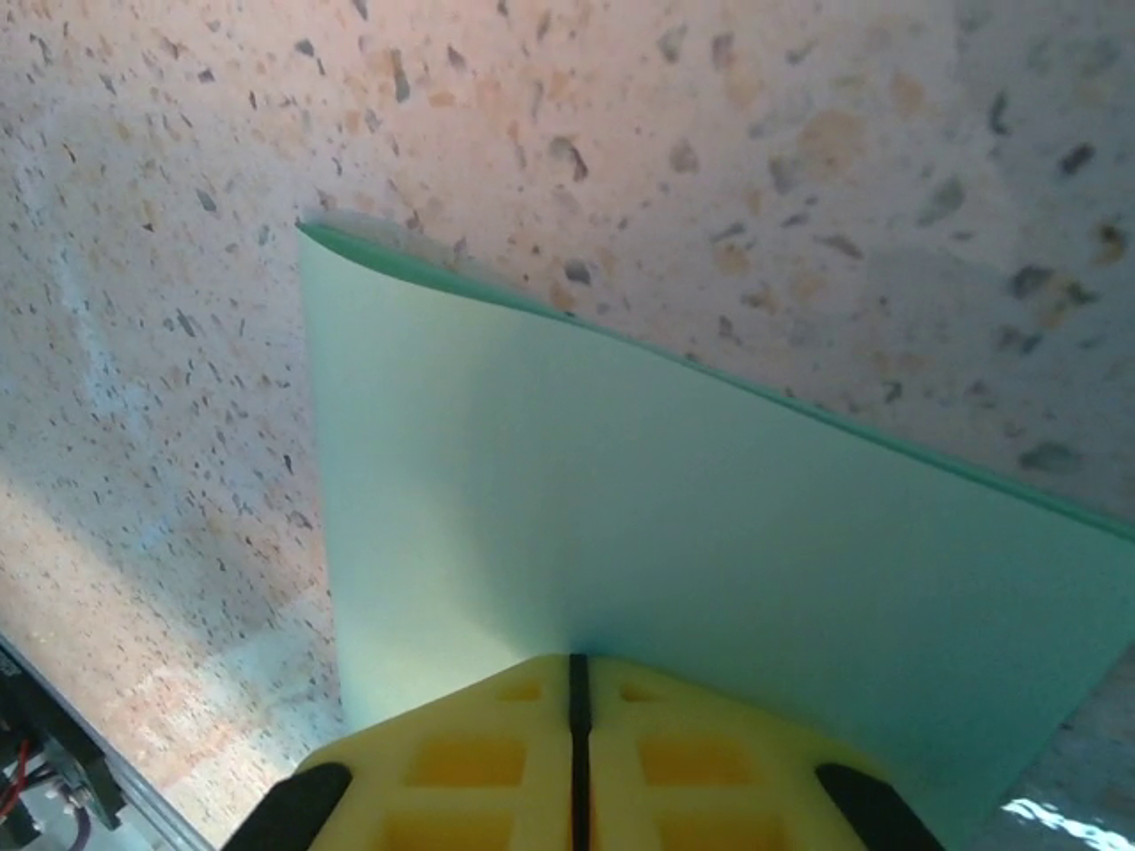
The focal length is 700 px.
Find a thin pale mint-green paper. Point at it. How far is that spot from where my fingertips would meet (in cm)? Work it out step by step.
Where the fingertips would meet: at (580, 690), depth ≈ 9.3 cm
Thin pale mint-green paper: at (545, 486), depth ≈ 8.1 cm
Forward = object depth - fingertip depth = 8.1 - 9.3 = -1.2 cm
Right of the fingertips ≈ -0.4 cm
Down from the fingertips ≈ -2.8 cm
Total distance = √(forward² + right² + down²) = √((-1.2)² + (-0.4)² + (-2.8)²) = 3.1 cm
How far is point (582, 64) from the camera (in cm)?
5.9
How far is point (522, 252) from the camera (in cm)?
7.1
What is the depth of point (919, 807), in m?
0.071
